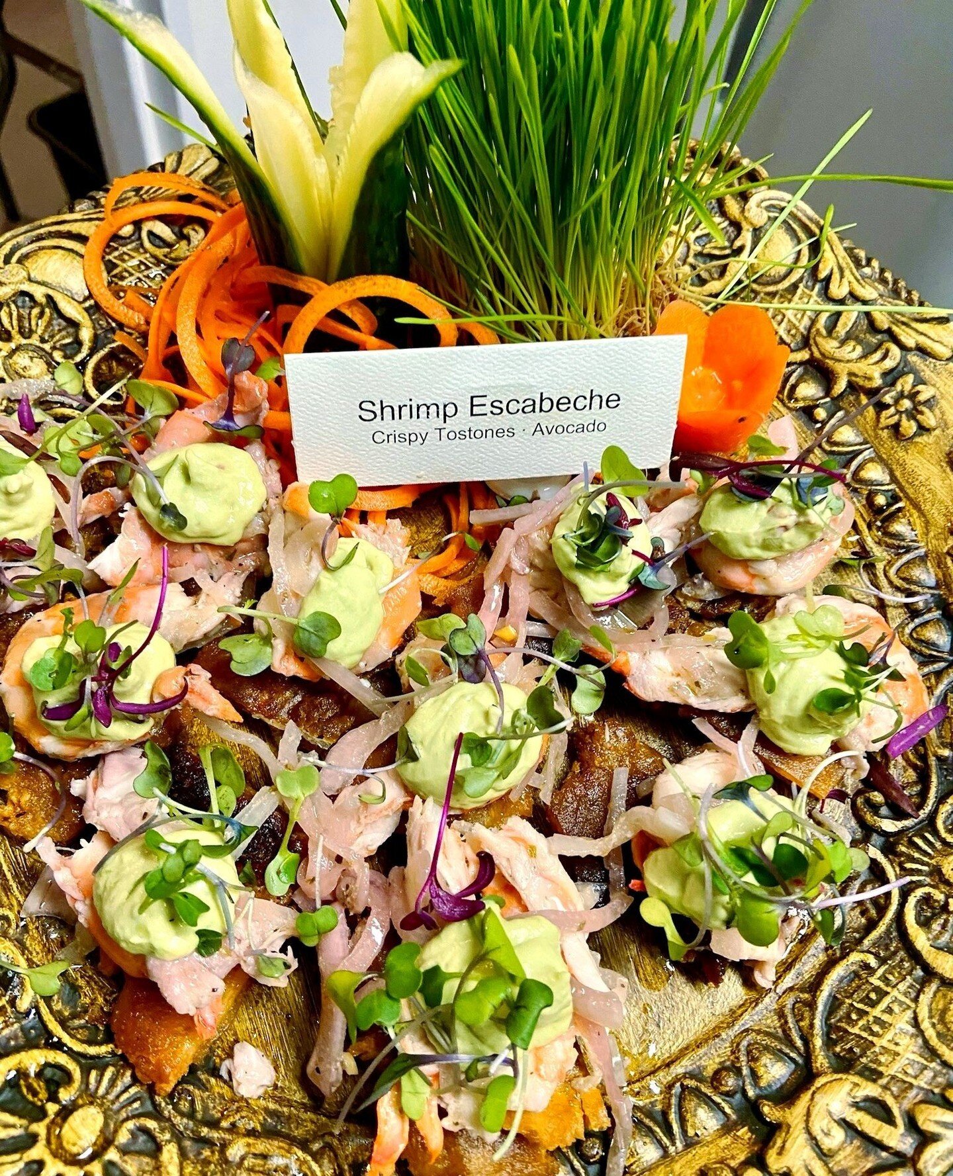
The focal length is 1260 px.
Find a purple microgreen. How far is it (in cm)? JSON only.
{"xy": [431, 882], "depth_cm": 23.4}
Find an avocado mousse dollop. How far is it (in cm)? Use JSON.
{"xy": [805, 676], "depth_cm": 25.3}
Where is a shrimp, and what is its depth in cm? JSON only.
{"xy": [681, 822], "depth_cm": 24.6}
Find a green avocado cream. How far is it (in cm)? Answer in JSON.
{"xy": [531, 959], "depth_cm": 22.8}
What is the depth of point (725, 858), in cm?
23.9
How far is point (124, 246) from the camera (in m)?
0.329
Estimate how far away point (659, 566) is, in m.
0.269
